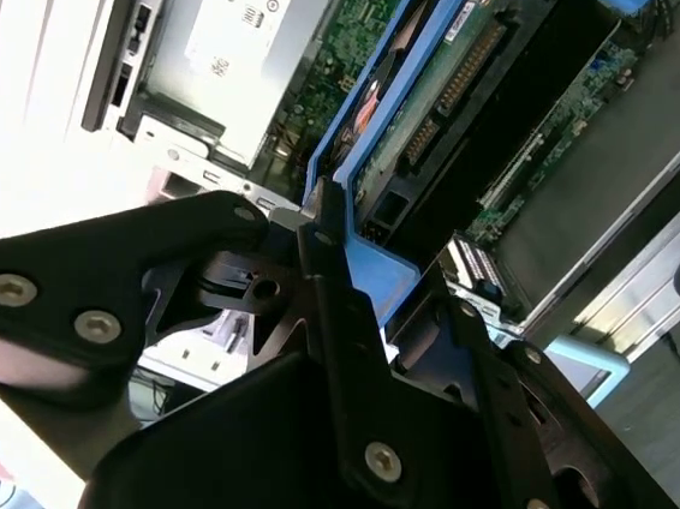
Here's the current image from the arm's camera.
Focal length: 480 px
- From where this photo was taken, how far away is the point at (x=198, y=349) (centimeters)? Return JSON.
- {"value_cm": 59.1}
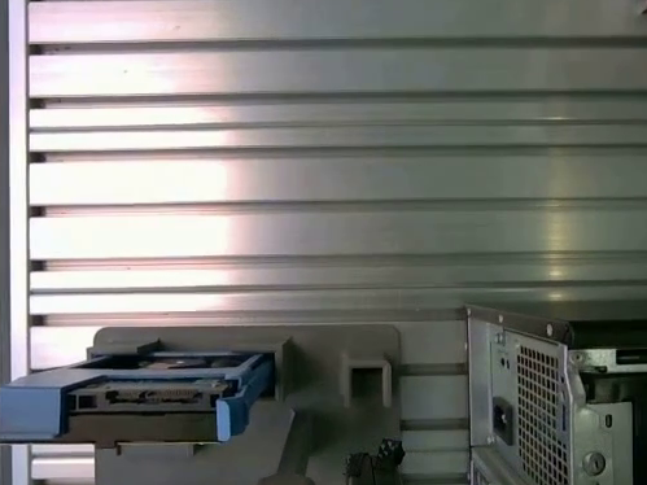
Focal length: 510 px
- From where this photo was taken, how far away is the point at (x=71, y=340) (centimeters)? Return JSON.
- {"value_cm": 37.3}
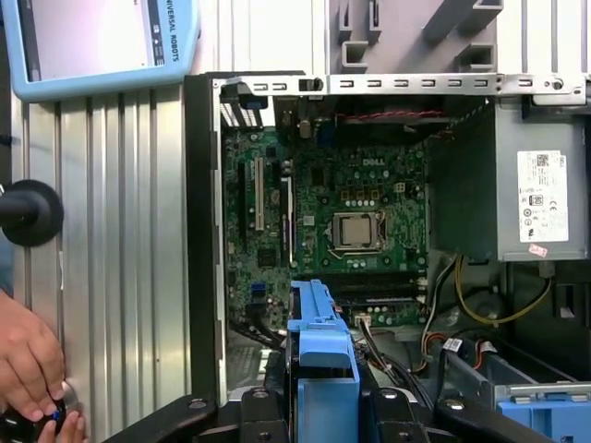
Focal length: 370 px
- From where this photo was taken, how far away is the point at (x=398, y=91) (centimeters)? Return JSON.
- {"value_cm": 29.0}
